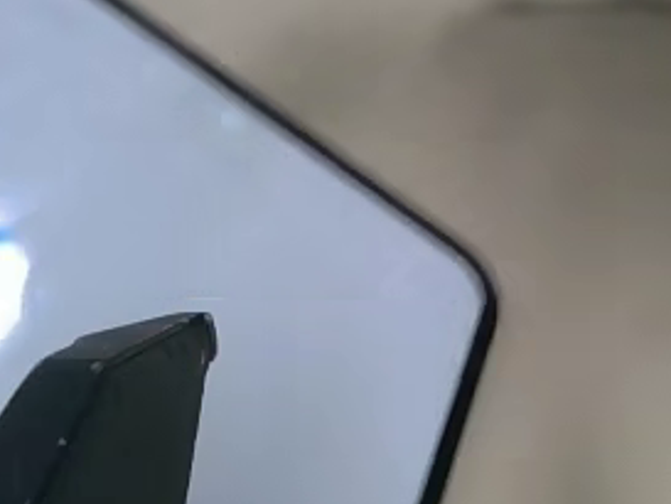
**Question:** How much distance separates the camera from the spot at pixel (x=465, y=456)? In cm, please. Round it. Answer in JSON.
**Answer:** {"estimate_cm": 21}

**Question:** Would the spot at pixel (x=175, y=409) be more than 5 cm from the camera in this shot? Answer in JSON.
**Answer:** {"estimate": true}

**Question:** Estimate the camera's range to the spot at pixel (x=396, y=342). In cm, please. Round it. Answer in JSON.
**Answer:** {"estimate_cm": 22}

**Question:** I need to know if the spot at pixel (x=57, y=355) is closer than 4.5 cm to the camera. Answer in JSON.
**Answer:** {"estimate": false}

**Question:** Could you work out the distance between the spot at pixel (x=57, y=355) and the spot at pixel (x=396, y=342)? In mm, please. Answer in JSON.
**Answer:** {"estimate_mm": 138}

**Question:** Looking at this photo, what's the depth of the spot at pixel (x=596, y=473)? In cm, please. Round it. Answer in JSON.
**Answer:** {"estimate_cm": 20}

